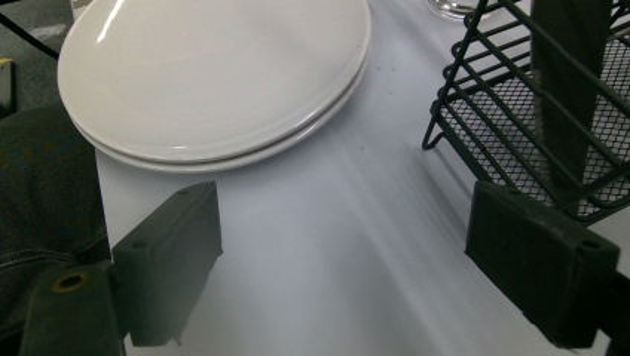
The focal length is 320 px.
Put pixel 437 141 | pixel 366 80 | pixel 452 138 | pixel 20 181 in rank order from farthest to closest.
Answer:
pixel 20 181 > pixel 366 80 > pixel 437 141 > pixel 452 138

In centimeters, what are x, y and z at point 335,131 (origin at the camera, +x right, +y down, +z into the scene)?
(1.2, -2.8, 19.4)

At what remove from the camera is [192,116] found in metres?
0.199

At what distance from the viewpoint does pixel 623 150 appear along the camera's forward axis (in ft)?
0.568

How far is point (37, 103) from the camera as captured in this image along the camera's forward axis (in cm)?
114.6

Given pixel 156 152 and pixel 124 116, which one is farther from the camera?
pixel 124 116

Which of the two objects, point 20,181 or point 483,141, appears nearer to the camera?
point 483,141

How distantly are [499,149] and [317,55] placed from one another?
0.122 m

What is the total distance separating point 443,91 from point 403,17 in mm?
120

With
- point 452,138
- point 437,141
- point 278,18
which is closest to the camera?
point 452,138

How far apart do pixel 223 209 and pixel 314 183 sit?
52 millimetres

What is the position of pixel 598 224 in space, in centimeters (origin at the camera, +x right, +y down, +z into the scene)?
(13.9, 2.3, 15.7)

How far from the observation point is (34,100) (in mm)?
1153

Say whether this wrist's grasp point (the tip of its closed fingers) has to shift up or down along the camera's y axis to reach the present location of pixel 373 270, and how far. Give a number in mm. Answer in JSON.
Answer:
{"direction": "down", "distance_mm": 39}

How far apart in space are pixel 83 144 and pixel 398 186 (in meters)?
0.313

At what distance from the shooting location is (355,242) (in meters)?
0.163

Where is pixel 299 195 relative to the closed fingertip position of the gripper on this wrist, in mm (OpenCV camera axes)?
(-17, 3, 64)

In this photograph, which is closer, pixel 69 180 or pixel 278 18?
pixel 278 18

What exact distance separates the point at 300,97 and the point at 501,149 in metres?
0.117

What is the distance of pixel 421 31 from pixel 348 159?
11.6 centimetres

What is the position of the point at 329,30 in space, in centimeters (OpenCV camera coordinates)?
(1.0, -9.7, 21.3)

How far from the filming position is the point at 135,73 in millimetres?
215

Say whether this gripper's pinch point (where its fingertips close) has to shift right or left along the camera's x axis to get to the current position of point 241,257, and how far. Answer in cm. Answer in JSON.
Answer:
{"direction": "left", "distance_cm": 4.6}

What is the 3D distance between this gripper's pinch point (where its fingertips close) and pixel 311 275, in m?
0.061

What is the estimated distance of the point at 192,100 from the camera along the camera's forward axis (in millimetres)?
205

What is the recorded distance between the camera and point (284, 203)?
17.5 centimetres

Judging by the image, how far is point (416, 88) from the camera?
0.205 metres
